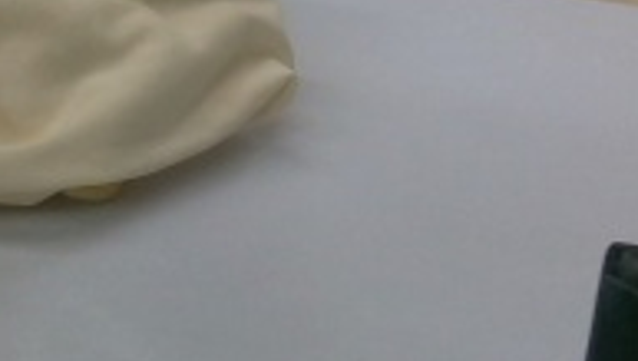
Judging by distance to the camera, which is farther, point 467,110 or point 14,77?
point 467,110

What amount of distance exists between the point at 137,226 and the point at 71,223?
0.022m

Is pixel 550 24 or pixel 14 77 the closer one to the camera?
pixel 14 77

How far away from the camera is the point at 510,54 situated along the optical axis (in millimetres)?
344

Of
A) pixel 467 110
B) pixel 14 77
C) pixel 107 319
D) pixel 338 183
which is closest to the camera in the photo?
pixel 107 319

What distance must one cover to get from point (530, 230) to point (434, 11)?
0.562ft

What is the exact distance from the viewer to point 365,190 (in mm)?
253

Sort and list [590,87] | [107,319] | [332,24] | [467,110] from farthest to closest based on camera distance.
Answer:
[332,24]
[590,87]
[467,110]
[107,319]

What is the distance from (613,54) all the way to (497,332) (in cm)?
19.0

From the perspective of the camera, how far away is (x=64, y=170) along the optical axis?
0.711 ft

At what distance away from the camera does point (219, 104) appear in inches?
9.69

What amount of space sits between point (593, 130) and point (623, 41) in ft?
0.284

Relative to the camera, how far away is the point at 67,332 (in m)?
0.189

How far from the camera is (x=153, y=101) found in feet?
0.748

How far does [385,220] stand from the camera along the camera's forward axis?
0.789ft

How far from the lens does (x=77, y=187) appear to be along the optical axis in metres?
0.231

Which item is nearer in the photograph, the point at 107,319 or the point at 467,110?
the point at 107,319

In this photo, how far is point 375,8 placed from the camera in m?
0.381

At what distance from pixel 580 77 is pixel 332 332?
0.612 feet

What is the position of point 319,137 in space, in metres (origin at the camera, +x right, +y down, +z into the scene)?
(-0.001, -0.016, 0.279)

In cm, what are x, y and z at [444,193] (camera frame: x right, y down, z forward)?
(4.1, 0.5, 25.4)

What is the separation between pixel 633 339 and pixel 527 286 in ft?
0.427

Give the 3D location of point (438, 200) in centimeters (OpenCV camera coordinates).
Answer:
(3.8, 0.7, 25.1)
